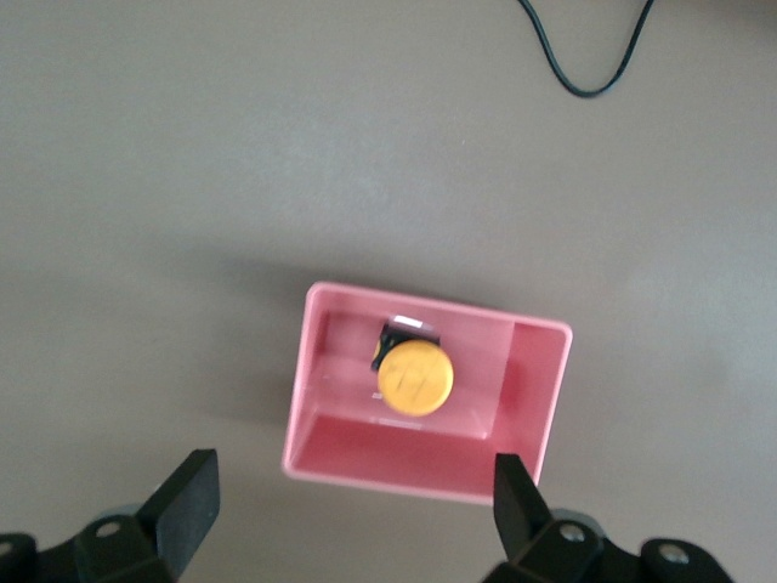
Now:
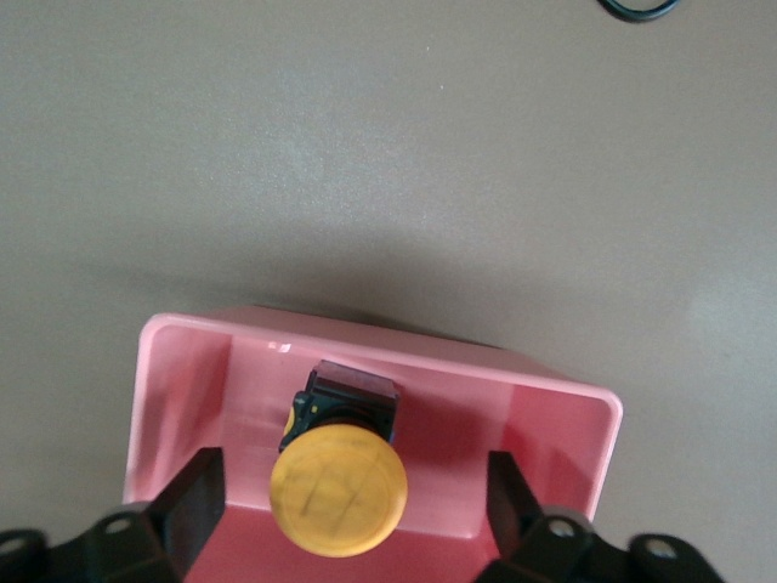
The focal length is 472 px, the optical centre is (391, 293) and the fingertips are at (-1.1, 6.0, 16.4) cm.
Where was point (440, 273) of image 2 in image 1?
[463, 261]
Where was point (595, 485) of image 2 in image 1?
[555, 387]
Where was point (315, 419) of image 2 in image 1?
[393, 347]
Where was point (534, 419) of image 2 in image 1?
[522, 349]
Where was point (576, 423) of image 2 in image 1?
[546, 348]
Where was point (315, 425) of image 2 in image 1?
[399, 344]
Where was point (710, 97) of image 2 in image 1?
[638, 146]
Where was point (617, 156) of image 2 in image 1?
[577, 184]
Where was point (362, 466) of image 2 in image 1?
[429, 362]
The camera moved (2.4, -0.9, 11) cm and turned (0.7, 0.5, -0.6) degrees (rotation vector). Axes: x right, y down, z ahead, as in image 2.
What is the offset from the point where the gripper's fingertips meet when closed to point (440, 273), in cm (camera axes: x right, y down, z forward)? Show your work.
Same point in image 1: (463, 261)
Lens distortion: small
With the camera's turn undone = (463, 261) rotated by (-0.7, -0.5, 0.6) degrees = (459, 268)
Shift in x = 459 − 440 = 19 px
Pixels from centre = 459 − 391 = 68 px
Depth = (focal length × move right − pixels from centre × move ahead) / shift = (472 × 2.4 − 68 × 11) / 19 = (1132.8 − 748) / 19 = 384.8 / 19 = 20.3 cm
Right of the camera = (x − centre x) × depth / focal length = (440 − 391) × 20.3 / 472 = 2.1 cm
Down from the camera = (y − centre y) × depth / focal length = (273 − 293) × 20.3 / 472 = -0.9 cm
Offset = (right, down, depth) − fingertips = (2.1, -0.9, 20.3) − (-1.1, 6.0, 16.4) = (3.2, -6.9, 3.9) cm
Between the fingers? no
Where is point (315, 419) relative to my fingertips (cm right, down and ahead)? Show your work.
Same point in image 1: (393, 347)
Lens distortion: small
With the camera's turn undone = (393, 347) rotated by (-0.7, -0.5, 0.6) degrees = (388, 353)
Shift in x = 388 − 315 = 73 px
Pixels from centre = 388 − 391 = -3 px
Depth = (focal length × move right − pixels from centre × move ahead) / shift = (472 × 2.4 − (-3) × 11) / 73 = (1132.8 − (-33)) / 73 = 1165.8 / 73 = 16.0 cm
Right of the camera = (x − centre x) × depth / focal length = (315 − 391) × 16.0 / 472 = -2.6 cm
Down from the camera = (y − centre y) × depth / focal length = (419 − 293) × 16.0 / 472 = 4.3 cm
Offset = (right, down, depth) − fingertips = (-2.6, 4.3, 16.0) − (-1.1, 6.0, 16.4) = (-1.5, -1.7, -0.4) cm
Between the fingers? maybe
